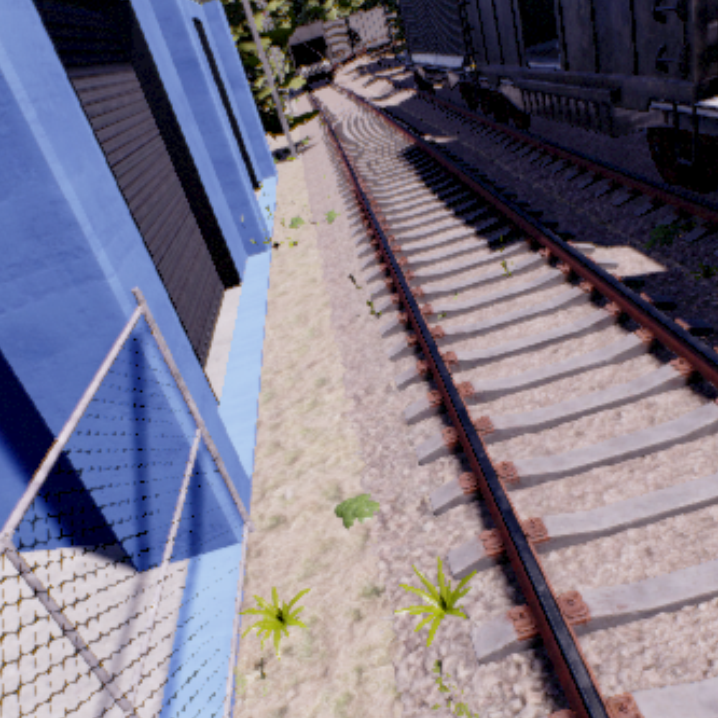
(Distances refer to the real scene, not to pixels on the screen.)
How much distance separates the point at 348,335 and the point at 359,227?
484 cm

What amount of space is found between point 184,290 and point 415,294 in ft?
10.9

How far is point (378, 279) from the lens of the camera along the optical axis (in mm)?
10870

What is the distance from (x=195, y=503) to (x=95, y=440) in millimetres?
903

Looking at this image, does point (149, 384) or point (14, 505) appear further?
point (14, 505)

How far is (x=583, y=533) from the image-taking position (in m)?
4.48

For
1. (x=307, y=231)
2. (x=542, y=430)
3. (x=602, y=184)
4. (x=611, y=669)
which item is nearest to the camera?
(x=611, y=669)

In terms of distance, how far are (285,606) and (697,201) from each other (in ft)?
25.2

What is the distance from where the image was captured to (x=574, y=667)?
3.28m

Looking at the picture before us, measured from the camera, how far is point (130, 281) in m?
5.19

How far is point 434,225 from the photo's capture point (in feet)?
42.1

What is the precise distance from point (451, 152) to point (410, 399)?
13159 mm

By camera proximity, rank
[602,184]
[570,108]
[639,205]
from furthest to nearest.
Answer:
[570,108], [602,184], [639,205]

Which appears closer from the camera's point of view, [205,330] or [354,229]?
[205,330]

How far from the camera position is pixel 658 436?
5211 millimetres

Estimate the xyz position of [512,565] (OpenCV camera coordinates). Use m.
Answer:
(1.01, 1.36, 4.32)

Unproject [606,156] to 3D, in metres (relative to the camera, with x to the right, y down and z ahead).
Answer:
(4.73, -3.72, 13.54)

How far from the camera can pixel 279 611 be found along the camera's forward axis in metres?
4.69

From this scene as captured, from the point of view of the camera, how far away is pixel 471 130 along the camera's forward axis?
20.8 meters

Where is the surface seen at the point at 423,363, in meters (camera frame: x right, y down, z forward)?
(0.71, 0.08, 7.37)

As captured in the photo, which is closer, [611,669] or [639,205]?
[611,669]

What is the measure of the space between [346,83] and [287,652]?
56.0m

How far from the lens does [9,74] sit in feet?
14.5
